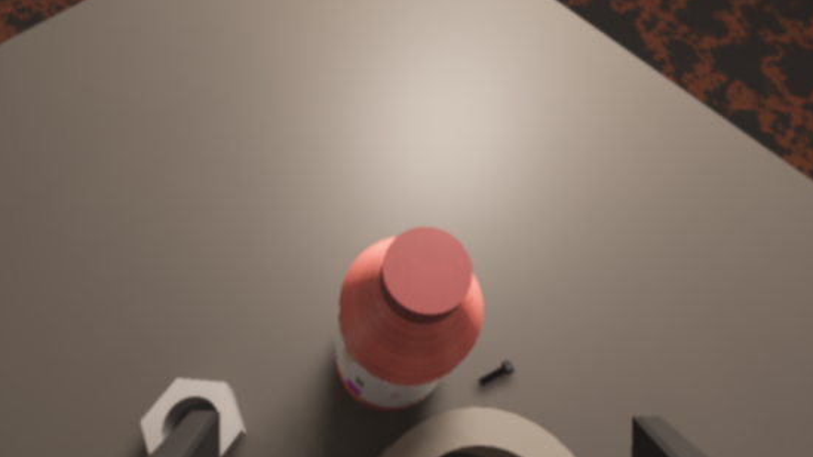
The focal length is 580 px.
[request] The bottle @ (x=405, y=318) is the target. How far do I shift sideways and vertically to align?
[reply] 0.4 cm left, 1.5 cm up
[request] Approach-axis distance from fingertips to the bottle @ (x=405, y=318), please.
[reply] 5.3 cm
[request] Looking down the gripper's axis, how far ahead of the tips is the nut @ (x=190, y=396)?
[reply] 12.7 cm
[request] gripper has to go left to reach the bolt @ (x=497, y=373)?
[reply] no
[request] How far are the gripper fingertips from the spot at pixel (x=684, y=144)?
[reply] 32.8 cm
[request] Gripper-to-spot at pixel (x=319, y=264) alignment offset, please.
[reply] 5.0 cm left, 0.8 cm up
